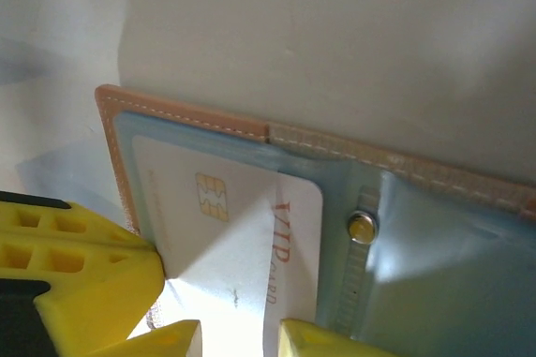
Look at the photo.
The scene depth at the white VIP card near (234,227) is 4 inches.
The planar move that aligns the end effector with the white VIP card near (234,227) is 0 inches left and 1 inch up.
